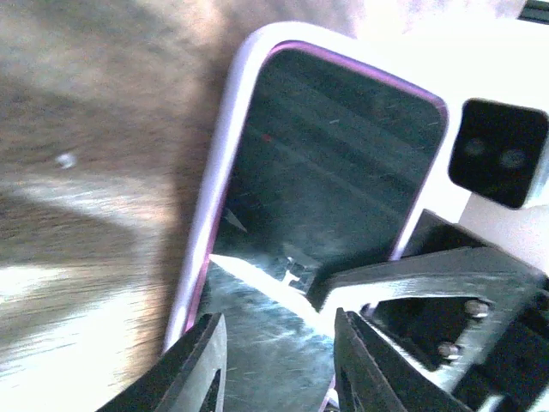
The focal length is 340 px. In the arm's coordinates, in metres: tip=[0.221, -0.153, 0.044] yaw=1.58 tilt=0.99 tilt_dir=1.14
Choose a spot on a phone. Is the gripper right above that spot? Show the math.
Phone: pixel (327, 143)
Where the gripper would land: (211, 283)
Error right in the picture ≈ 0.046 m
Error up in the picture ≈ 0.032 m
Picture right, in the arm's axes = (cos(yaw), sin(yaw)) = (cos(1.58), sin(1.58)) = (-0.009, 1.000)
Picture up, in the arm's axes = (-sin(yaw), cos(yaw)) = (-1.000, -0.009)
Move = error right × picture right + error up × picture up = 0.046 × (-0.009, 1.000) + 0.032 × (-1.000, -0.009) = (-0.032, 0.046) m
Target = tip + move = (0.221, -0.153) + (-0.032, 0.046) = (0.189, -0.107) m
Length of the move = √((-0.032)² + 0.046²) = 0.056 m
Lined up (within 0.02 m)? 0.056 ≥ 0.02, so no
